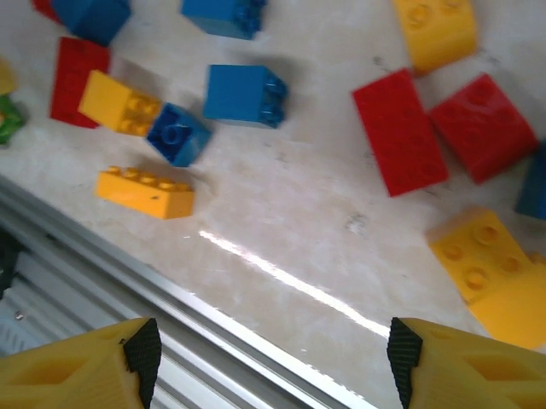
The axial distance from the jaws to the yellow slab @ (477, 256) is 5.8 cm.
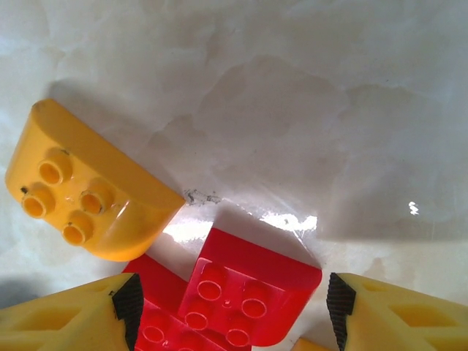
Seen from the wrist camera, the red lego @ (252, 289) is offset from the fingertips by 0.6 cm to the right.
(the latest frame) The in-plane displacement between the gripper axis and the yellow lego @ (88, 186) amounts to 4.9 cm to the left and 2.9 cm up.
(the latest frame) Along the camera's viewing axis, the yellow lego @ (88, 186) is 9.4 cm out.
